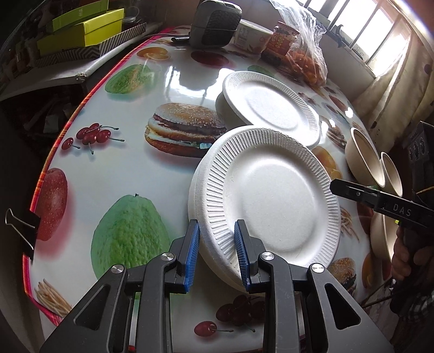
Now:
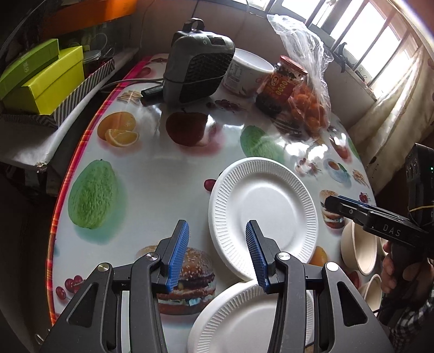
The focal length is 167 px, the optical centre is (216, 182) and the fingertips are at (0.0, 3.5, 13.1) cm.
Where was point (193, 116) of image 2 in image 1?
[211, 54]
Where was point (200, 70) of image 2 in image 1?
[217, 21]
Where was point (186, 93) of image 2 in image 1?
[206, 37]
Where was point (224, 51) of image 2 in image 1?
[234, 12]
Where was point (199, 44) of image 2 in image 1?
[217, 4]
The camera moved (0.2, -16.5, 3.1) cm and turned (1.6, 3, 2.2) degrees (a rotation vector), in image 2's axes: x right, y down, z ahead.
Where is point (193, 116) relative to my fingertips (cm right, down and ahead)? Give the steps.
Match in image 1: (211, 54)
Lens distortion: too large to triangulate
Estimated depth ≈ 26.9 cm
Right of the camera ≈ -3.9 cm
Down from the camera ≈ -11.3 cm
From the fingertips = (right, down, depth) - fingertips = (-3.9, -11.3, 26.9) - (0.0, 3.5, 13.1) = (-3.9, -14.8, 13.8) cm
Would closing now pinch that exact spot? no
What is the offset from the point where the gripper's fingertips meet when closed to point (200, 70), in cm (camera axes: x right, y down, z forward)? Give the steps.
Match in image 1: (217, 21)
Lens distortion: too large to triangulate
Estimated depth ≈ 20.7 cm
Right of the camera ≈ -2.3 cm
Down from the camera ≈ -16.6 cm
From the fingertips = (right, down, depth) - fingertips = (-2.3, -16.6, 20.7) - (0.0, 3.5, 13.1) = (-2.3, -20.1, 7.6) cm
Would closing now pinch that exact spot? no
